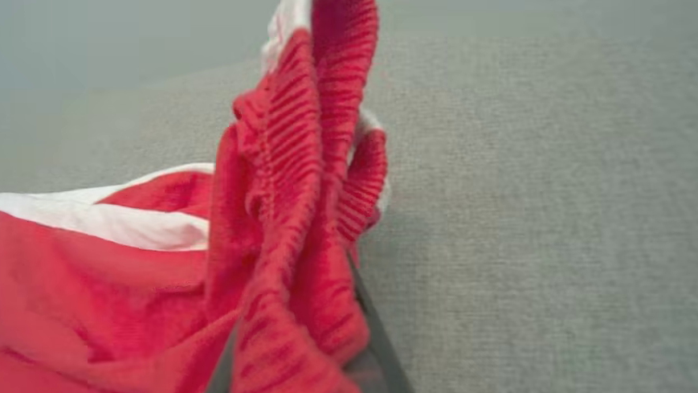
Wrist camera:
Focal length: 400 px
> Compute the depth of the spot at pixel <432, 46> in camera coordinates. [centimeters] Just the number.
27.8
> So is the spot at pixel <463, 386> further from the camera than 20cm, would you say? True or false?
false
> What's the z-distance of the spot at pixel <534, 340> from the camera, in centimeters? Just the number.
13.2
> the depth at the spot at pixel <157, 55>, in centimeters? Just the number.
65.9
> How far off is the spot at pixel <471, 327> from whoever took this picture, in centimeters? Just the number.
13.8
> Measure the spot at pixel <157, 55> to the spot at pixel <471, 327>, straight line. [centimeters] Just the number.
70.4
